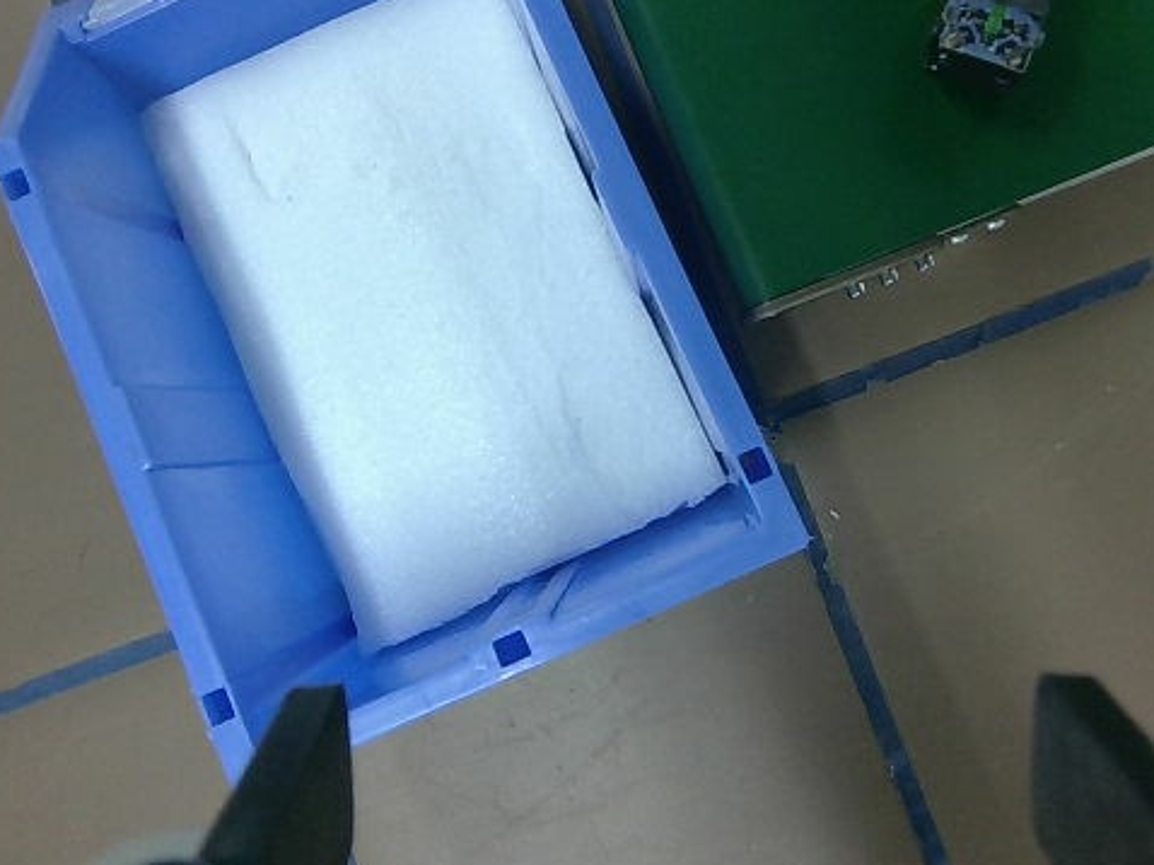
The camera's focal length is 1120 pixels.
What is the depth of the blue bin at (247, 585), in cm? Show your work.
Actual span ≈ 20.2 cm
Edges: (94, 424), (641, 181)
Span in the image = √((641 − 94)² + (424 − 181)²) = 599 px
Depth = focal length × actual span ÷ span in the image = 1120 × 20.2 ÷ 599 = 37.8 cm
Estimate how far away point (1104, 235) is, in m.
0.492
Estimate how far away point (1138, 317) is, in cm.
48.7
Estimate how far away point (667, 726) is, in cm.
47.9
